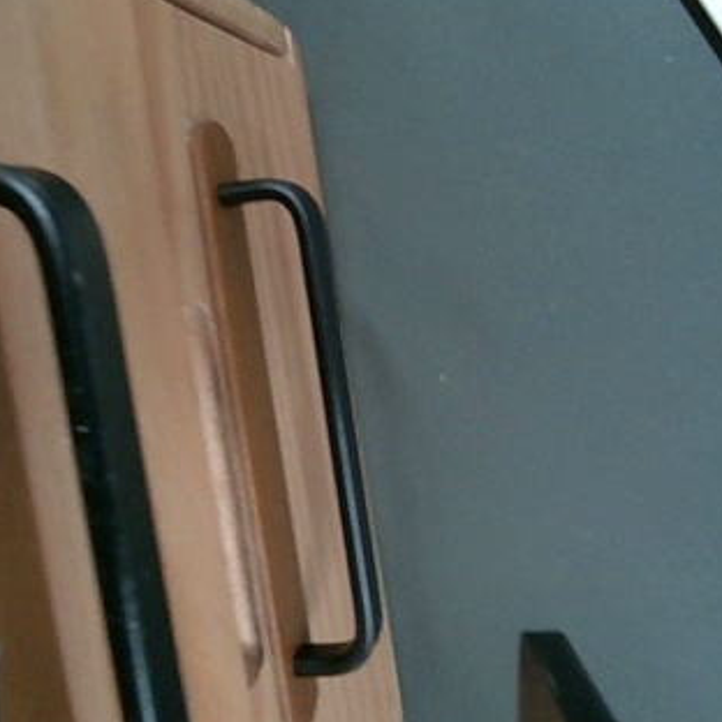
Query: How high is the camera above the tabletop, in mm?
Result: 402
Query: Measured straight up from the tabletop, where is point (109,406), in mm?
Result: 278
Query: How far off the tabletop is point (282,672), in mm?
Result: 148
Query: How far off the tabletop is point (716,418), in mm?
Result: 0
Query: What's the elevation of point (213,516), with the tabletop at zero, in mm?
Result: 177
